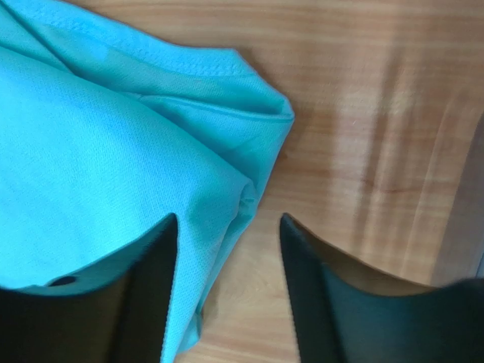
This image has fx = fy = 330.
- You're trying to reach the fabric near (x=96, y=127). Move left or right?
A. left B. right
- A
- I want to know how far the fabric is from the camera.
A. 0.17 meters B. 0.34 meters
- A
